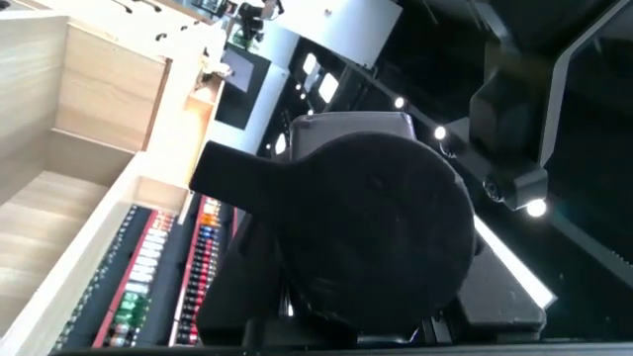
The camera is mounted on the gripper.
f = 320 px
### What is the true 3D distance from pixel column 107, row 63 to pixel column 126, row 78? Give it in millimeters. Return JSON.
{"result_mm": 58}

### Say the depth of pixel column 154, row 98. Give it in millimeters. Return JSON.
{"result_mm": 996}

### Tell me how far into the scene pixel column 169, row 195 sits, measured from the camera. Give it in millimeters. Return JSON.
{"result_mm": 1160}

### Pixel column 20, row 100 or pixel column 126, row 78: which one is farther away from the camera? Return JSON.
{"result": "pixel column 126, row 78"}

